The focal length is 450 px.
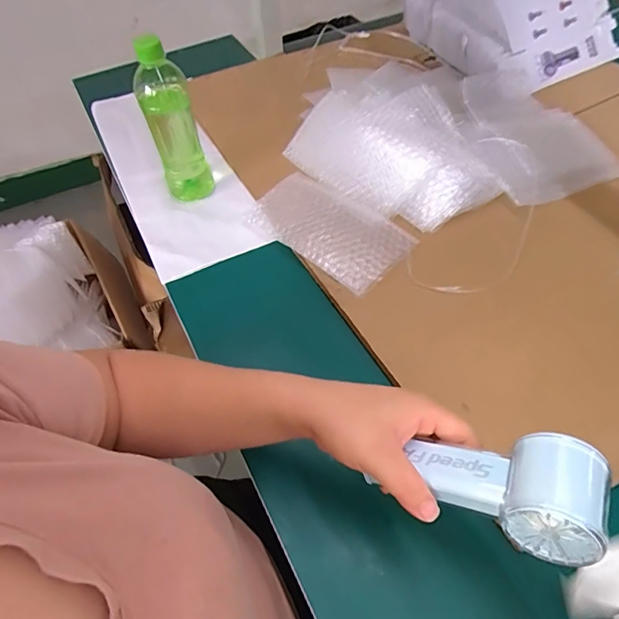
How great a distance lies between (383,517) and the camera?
428mm

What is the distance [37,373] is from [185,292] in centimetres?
29.5

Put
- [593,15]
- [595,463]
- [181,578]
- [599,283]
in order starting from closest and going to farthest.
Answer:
[181,578], [595,463], [599,283], [593,15]

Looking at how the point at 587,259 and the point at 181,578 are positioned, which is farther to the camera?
the point at 587,259

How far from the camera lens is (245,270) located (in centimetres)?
60.4

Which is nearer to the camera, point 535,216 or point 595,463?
point 595,463

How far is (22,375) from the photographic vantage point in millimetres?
275

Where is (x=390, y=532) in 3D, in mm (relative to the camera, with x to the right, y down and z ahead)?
(75, 208, 420)

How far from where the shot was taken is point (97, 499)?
0.24 m

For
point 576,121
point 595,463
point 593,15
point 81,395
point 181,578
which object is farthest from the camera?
point 593,15

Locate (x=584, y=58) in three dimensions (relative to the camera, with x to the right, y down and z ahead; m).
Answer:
(0.495, -0.451, 0.813)

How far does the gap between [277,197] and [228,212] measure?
7.4 centimetres

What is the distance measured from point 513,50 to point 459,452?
2.455ft

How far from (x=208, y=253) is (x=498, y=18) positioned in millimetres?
628

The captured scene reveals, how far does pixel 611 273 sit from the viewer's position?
54.7 cm

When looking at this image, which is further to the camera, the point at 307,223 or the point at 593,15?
the point at 593,15

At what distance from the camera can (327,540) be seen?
0.42 metres

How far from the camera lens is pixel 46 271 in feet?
2.57

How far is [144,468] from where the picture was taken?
0.28 metres

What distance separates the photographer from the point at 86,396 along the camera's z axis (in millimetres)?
325

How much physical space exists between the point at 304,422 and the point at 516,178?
1.553ft

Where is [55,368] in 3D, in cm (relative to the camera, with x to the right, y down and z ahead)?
(-17.9, 4.2, 31.8)

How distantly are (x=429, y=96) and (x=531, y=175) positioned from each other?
0.19m
